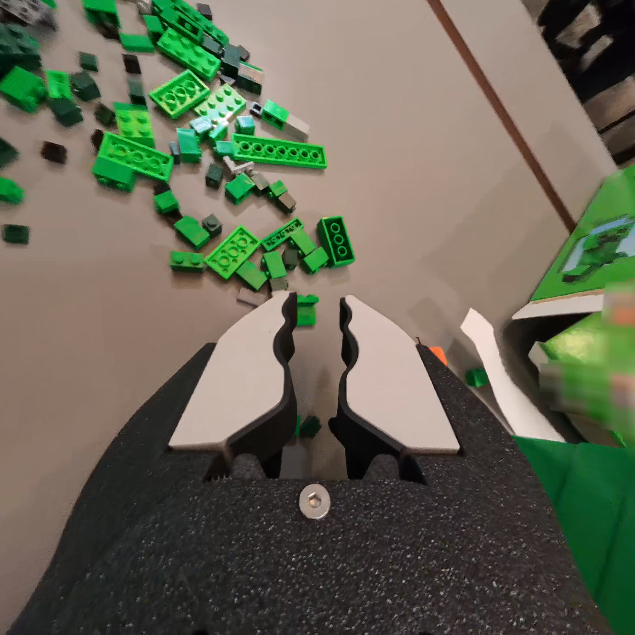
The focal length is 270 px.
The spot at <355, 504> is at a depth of 4.9 centimeters.
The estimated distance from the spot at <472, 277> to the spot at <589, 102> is 292.9 centimeters.
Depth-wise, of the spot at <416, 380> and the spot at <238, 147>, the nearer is the spot at <416, 380>.
